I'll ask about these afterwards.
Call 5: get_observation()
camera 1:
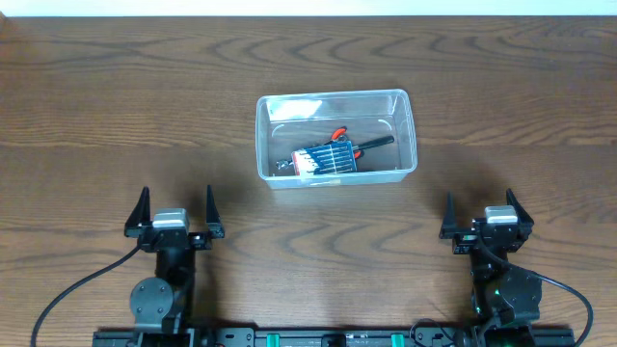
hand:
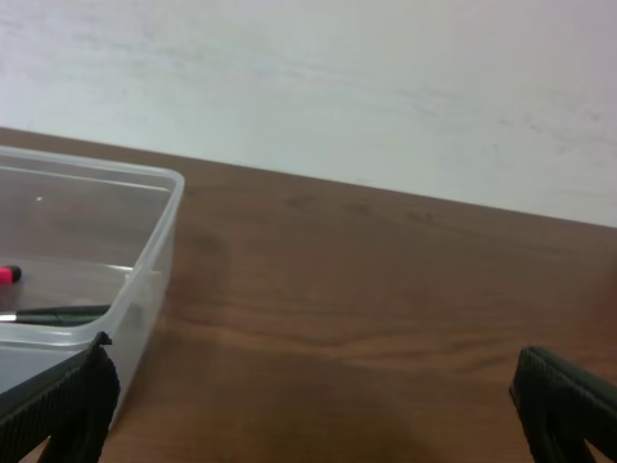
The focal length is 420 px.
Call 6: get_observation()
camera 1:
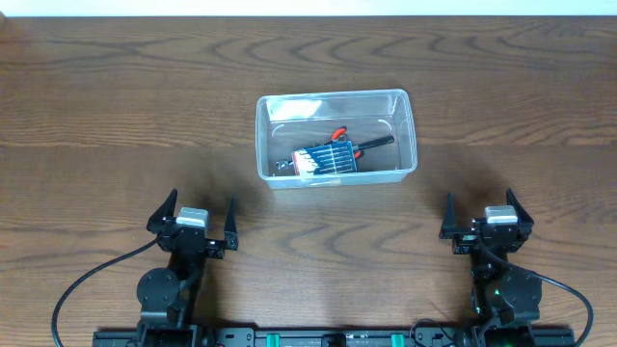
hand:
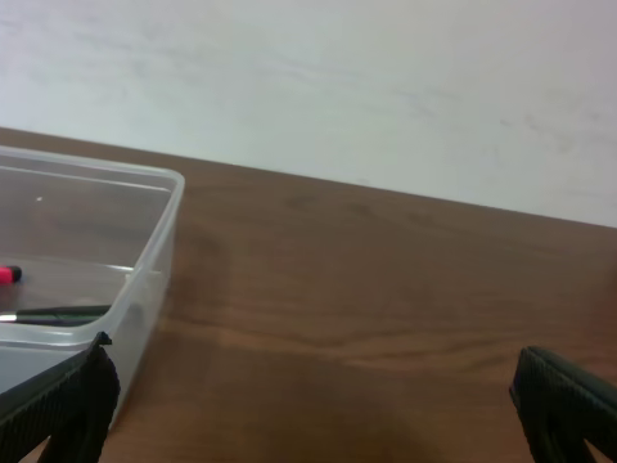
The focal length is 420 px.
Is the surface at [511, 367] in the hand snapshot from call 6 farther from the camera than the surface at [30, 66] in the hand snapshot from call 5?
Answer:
No
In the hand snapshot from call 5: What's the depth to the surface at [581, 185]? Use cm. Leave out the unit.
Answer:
62.2
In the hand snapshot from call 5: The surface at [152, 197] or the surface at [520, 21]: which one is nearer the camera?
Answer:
surface at [152, 197]
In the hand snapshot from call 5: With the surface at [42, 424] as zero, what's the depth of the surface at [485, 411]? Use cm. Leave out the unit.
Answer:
23.7
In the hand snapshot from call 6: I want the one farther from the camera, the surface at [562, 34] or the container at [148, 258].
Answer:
surface at [562, 34]
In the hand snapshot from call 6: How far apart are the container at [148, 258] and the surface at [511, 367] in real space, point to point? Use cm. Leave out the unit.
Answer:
30.7
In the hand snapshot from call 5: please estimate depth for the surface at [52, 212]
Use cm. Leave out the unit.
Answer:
34.6
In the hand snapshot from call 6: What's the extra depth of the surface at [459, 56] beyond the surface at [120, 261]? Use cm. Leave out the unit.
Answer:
15.4
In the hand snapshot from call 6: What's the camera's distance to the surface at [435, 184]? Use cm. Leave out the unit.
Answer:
62.3
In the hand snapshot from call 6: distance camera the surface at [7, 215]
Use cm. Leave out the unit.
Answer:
34.9
